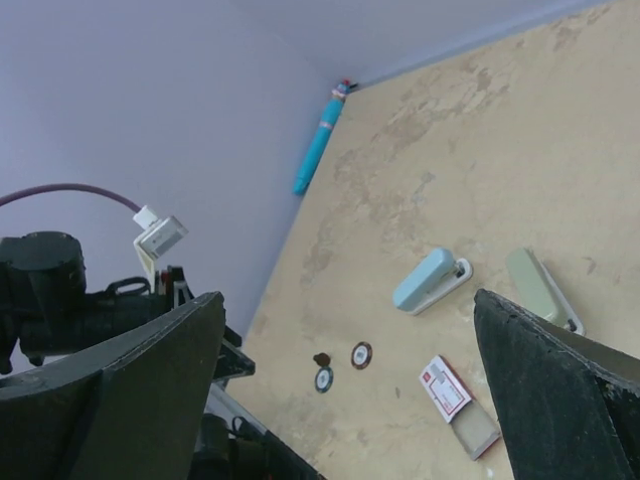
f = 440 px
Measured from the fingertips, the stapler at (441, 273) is 39 cm away.
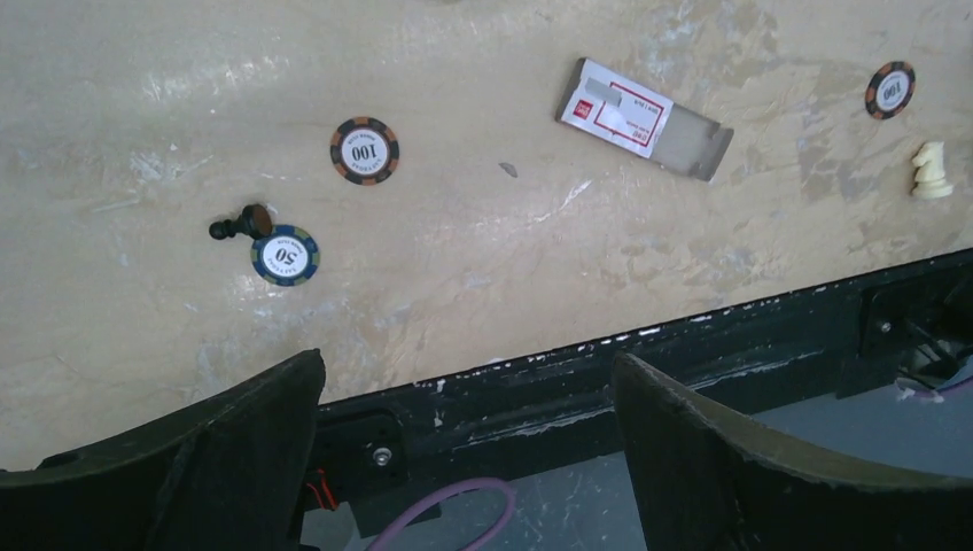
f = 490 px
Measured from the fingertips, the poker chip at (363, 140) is 19 cm away.
